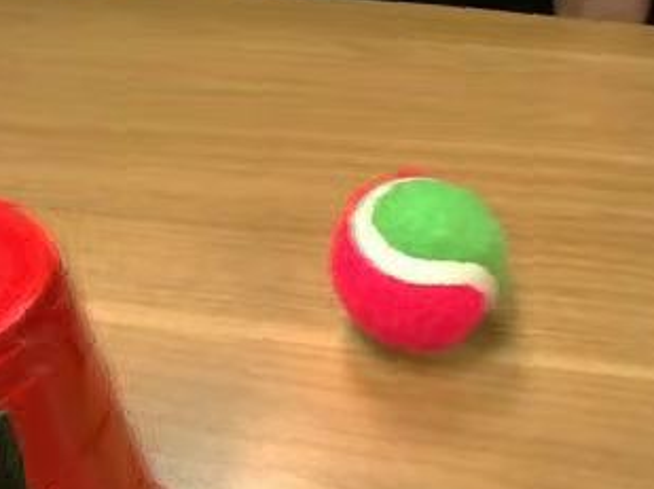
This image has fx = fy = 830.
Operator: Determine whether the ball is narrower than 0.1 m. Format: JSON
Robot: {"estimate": true}
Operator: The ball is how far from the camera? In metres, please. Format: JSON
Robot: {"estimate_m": 0.281}
